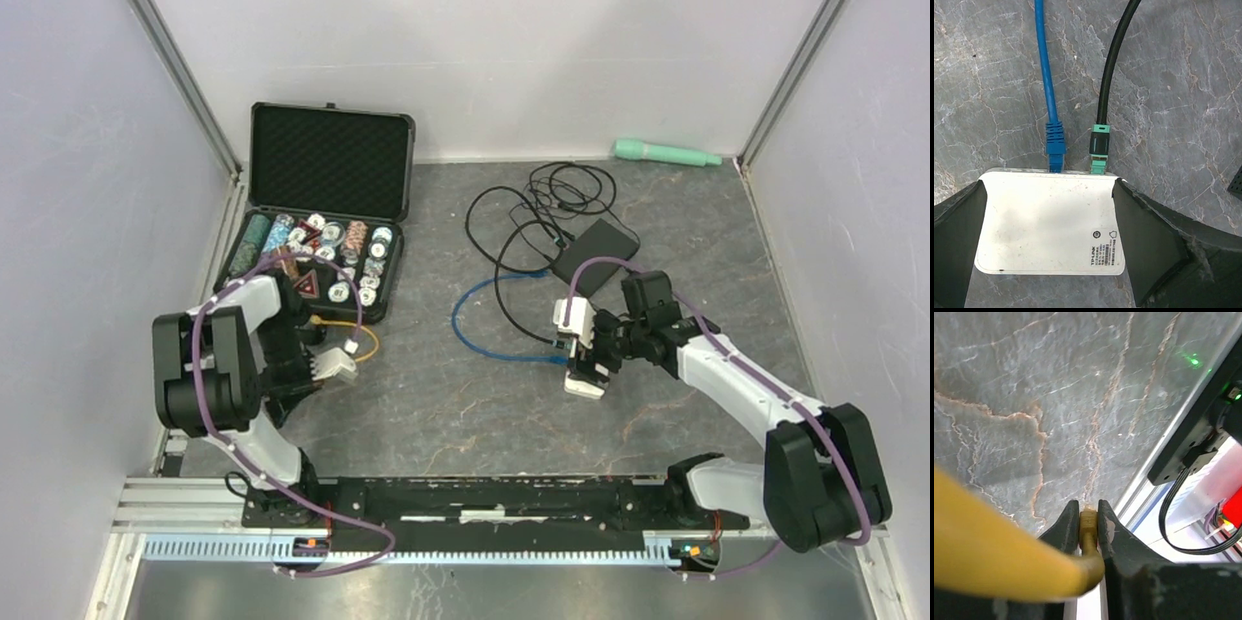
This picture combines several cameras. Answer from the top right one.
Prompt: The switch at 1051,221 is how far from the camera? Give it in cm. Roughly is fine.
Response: 18 cm

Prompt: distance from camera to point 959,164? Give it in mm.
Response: 189 mm

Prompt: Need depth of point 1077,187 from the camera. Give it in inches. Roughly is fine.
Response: 7 in

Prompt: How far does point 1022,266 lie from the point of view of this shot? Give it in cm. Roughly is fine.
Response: 18 cm

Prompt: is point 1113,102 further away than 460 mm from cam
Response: No

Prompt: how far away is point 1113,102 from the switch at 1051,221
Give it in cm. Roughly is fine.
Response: 10 cm

